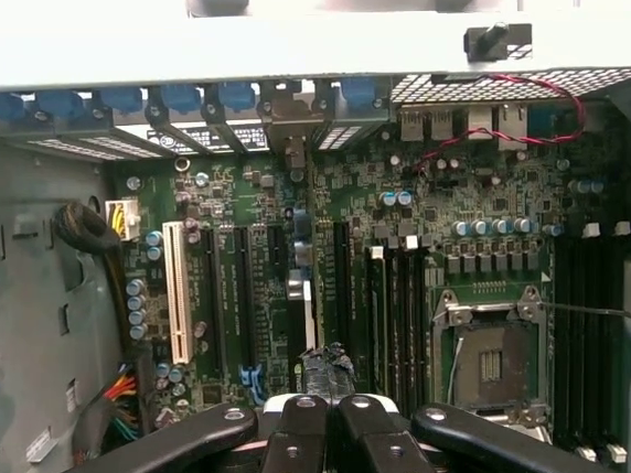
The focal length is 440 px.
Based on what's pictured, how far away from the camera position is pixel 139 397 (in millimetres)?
249

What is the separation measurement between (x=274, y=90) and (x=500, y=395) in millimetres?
247

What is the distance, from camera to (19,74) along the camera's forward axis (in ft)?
0.37

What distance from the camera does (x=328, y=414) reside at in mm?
113

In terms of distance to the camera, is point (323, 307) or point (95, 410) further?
point (323, 307)

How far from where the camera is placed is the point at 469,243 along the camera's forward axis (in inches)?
11.01

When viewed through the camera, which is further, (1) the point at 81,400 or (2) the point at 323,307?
(2) the point at 323,307

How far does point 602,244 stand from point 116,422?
0.31 meters

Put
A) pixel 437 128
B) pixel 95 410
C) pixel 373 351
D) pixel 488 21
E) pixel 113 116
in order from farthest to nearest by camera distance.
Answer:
pixel 373 351
pixel 437 128
pixel 95 410
pixel 113 116
pixel 488 21

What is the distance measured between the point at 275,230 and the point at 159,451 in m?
0.19

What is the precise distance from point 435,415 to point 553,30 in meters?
0.11

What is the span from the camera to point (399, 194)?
265 mm

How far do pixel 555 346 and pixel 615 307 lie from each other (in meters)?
0.05

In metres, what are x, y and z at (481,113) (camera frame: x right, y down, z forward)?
(0.093, -0.069, 0.244)

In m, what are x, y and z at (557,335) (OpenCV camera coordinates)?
(0.160, 0.066, 0.289)

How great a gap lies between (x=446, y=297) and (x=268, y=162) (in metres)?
0.14

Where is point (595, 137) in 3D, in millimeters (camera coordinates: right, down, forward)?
(179, -64, 280)

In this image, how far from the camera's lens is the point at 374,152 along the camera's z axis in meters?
0.27

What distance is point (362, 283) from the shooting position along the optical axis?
27.7 centimetres

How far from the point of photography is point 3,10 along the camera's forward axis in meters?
0.26

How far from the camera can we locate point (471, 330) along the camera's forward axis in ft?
0.93

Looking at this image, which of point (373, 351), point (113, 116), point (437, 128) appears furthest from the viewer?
point (373, 351)

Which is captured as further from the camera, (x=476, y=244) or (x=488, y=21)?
(x=476, y=244)
